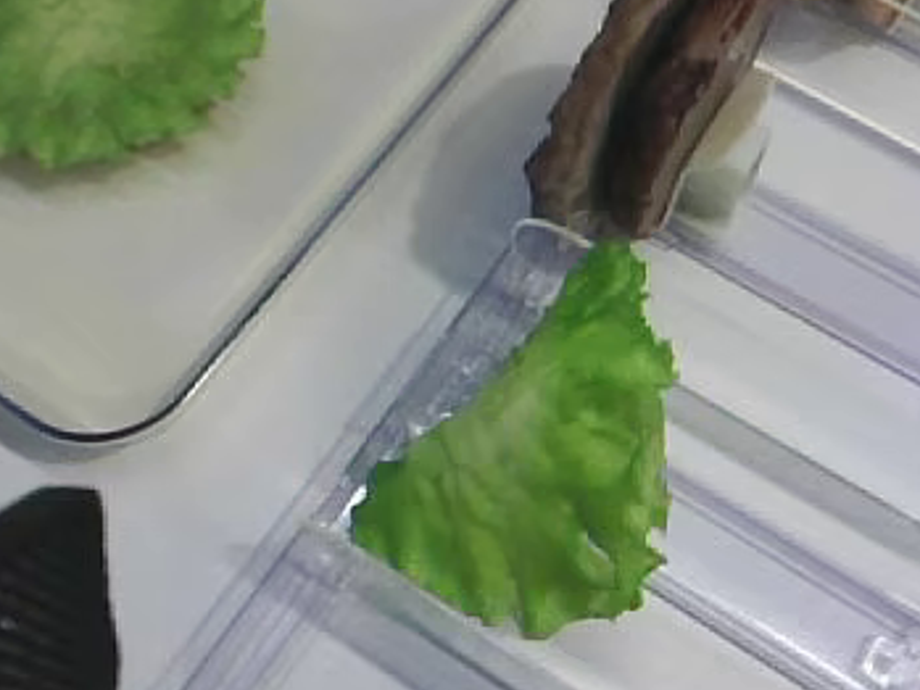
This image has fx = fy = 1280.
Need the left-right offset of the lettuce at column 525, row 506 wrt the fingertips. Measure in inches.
0.2 inches to the left, approximately.
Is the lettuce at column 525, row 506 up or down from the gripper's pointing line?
The gripper should go down.
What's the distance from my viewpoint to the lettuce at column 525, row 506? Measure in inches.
Its depth is about 12.7 inches.
